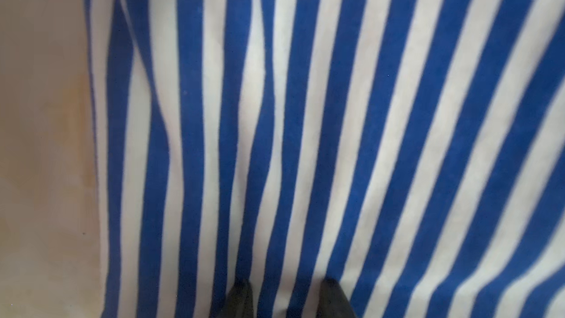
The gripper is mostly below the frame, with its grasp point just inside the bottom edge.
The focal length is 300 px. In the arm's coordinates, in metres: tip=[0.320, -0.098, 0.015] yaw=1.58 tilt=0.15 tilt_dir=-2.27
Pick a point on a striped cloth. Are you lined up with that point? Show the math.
Striped cloth: pixel (399, 67)
Going straight down, the gripper lands at: (279, 297)
Gap right in the image: about 0.029 m
Gap up in the image: about 0.070 m
Image right, in the arm's axes = (cos(yaw), sin(yaw)) = (cos(1.58), sin(1.58)) = (-0.009, 1.000)
Image up, in the arm's axes = (-sin(yaw), cos(yaw)) = (-1.000, -0.009)
Move = gap right * image right + gap up * image up = 0.029 * (-0.009, 1.000) + 0.070 * (-1.000, -0.009) = (-0.070, 0.028) m
Target = tip + move = (0.320, -0.098) + (-0.070, 0.028) = (0.250, -0.070) m
Length of the move = sqrt((-0.070)^2 + 0.028^2) = 0.075 m
Lined up (within 0.02 m)? 0.075 >= 0.02, so no
